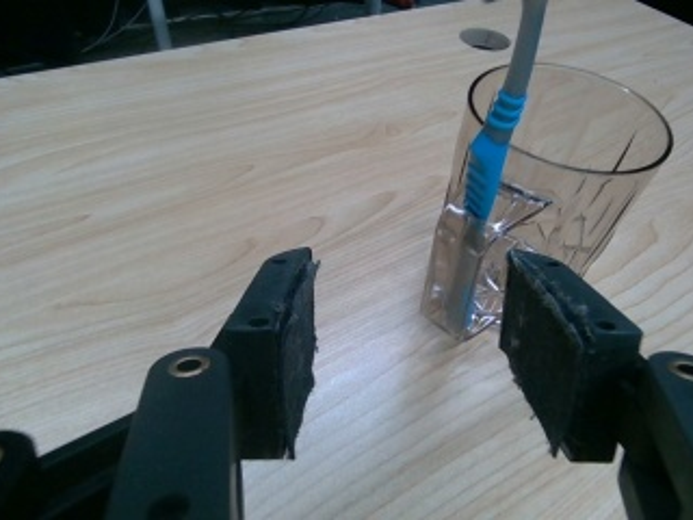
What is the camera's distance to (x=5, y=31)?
1.39 m

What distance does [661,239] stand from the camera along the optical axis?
0.911 feet

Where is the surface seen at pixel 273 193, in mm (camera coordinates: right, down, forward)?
(-44, -40, 287)

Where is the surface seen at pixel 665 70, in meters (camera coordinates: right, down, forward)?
(0.302, -0.179, 0.430)

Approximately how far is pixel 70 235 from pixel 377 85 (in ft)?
0.81

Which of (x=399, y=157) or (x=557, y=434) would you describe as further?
(x=399, y=157)

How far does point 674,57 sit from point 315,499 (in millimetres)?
523

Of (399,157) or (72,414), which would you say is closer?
(72,414)

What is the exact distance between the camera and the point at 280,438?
7.9 cm

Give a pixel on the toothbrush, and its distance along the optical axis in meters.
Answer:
[494, 152], 0.136 meters

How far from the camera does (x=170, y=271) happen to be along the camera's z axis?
9.61 inches

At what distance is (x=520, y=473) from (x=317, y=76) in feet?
1.05

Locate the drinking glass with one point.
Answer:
(566, 163)

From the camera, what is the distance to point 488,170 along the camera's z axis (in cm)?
14.0

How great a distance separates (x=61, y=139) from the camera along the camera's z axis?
310 mm

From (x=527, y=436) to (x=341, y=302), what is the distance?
0.341 ft

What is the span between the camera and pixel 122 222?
0.27 m

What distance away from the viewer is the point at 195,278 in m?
0.24

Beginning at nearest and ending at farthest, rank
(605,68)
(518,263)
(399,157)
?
(518,263) < (399,157) < (605,68)
